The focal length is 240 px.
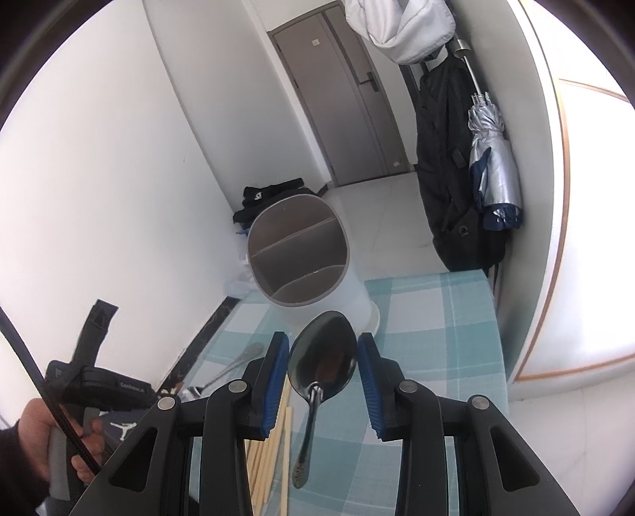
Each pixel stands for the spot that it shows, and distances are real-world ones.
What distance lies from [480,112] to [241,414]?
1.447ft

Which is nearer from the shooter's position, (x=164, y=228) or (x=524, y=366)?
(x=524, y=366)

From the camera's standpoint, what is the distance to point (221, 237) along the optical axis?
4.245ft

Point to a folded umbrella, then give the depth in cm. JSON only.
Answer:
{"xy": [492, 167], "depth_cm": 27.2}

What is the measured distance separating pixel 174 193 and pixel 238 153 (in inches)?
24.66

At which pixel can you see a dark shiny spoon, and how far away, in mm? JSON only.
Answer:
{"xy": [318, 369], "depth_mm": 106}

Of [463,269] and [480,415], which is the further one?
[463,269]

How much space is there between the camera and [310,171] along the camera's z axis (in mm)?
2310

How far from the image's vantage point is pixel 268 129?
174.3cm

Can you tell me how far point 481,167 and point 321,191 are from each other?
232.9 centimetres

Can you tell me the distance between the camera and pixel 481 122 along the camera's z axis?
0.27 metres

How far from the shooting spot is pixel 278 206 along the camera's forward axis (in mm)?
287

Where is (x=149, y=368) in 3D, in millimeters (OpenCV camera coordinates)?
(-795, 420, 841)

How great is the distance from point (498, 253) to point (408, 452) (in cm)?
48.4

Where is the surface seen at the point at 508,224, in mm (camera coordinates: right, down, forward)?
(287, -80, 298)

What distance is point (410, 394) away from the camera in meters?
0.07

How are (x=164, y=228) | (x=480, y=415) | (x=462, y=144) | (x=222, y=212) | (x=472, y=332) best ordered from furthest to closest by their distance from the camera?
(x=222, y=212) → (x=164, y=228) → (x=462, y=144) → (x=472, y=332) → (x=480, y=415)

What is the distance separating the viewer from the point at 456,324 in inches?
10.13

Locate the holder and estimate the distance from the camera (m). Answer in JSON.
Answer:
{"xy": [302, 258], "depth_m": 0.275}

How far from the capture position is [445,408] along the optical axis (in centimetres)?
6.8

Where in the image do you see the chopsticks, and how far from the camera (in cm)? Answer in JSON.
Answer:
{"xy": [270, 449], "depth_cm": 20.7}
